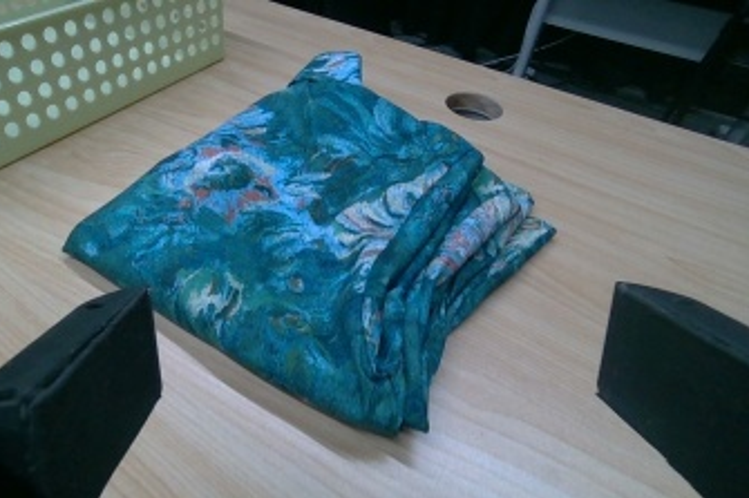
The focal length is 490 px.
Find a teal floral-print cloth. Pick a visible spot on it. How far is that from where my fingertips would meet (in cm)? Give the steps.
Where the fingertips would meet: at (368, 296), depth: about 11.2 cm
Teal floral-print cloth: at (318, 235), depth: about 27.6 cm
Forward = object depth - fingertip depth = 27.6 - 11.2 = 16.4 cm
Right of the fingertips: about -1.5 cm
Down from the fingertips: about -2.5 cm
Total distance = sqrt(forward^2 + right^2 + down^2) = sqrt(16.4^2 + (-1.5)^2 + (-2.5)^2) = 16.7 cm
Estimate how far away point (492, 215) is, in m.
0.27
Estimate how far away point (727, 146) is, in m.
0.41
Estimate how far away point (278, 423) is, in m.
0.21
